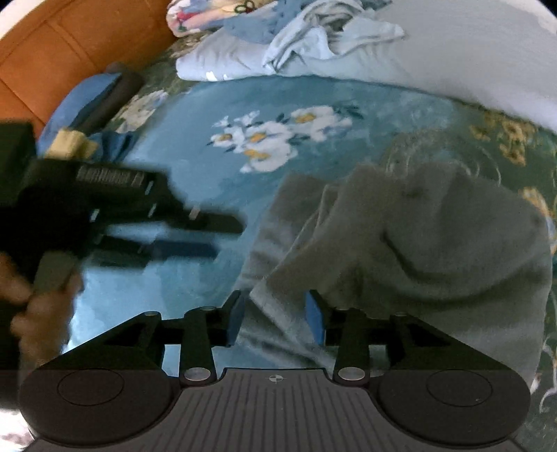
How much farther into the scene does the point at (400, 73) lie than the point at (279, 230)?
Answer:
2.8 inches
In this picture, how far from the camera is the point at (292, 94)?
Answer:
15.3 inches
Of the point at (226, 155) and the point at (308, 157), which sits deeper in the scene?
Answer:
the point at (226, 155)
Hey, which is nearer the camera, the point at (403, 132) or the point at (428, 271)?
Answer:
the point at (428, 271)
